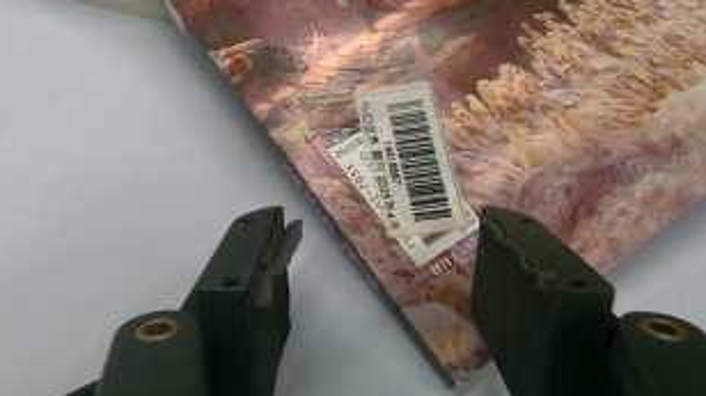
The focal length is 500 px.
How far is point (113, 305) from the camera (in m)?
0.108
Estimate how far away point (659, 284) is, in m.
0.125
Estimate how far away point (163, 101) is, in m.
0.139
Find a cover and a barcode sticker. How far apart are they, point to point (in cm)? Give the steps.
Cover: pixel (608, 90), depth ≈ 12.2 cm
Barcode sticker: pixel (409, 163), depth ≈ 11.1 cm
Gap across the image ≈ 5.5 cm
Depth gap = 12.2 - 11.1 = 1.1 cm
Distance = √(gap across the image² + depth gap²) = √(5.5² + 1.1²) = 5.6 cm
